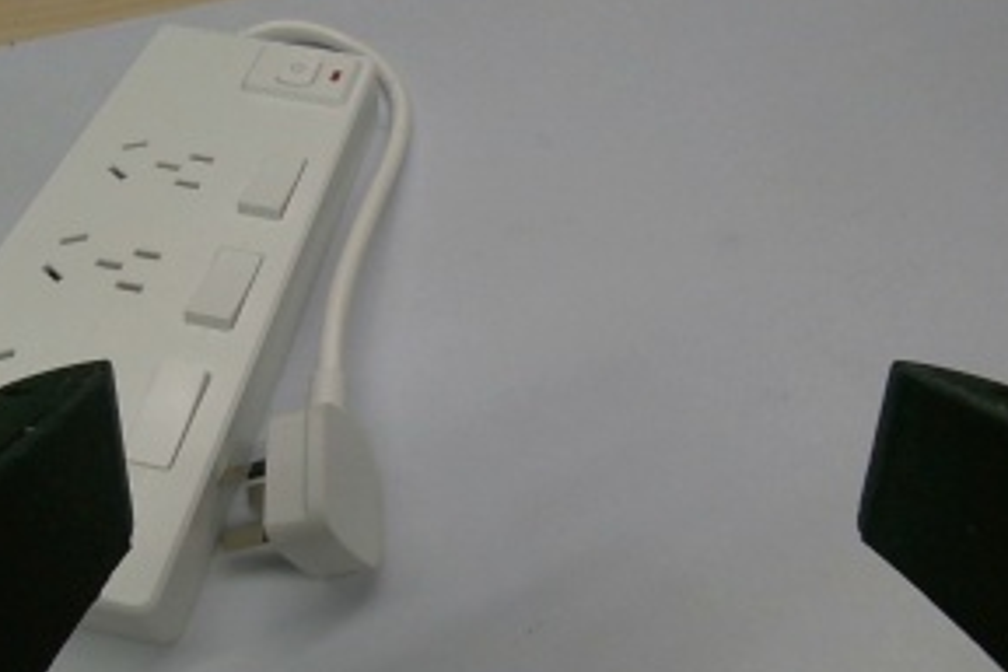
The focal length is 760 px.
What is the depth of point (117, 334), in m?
0.21
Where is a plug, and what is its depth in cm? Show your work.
Position in the image: (313, 488)
Opposite edges: (297, 564), (347, 414)
Size in the image = √((347 − 297)² + (564 − 414)²) = 158 px
True size ≈ 3.8 cm
Distance = focal length × true size ÷ size in the image = 760 × 3.8 ÷ 158 = 18.3 cm
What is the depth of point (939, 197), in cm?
29.3
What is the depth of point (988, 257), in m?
0.28
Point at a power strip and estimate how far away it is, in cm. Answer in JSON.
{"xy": [148, 274], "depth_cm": 21.8}
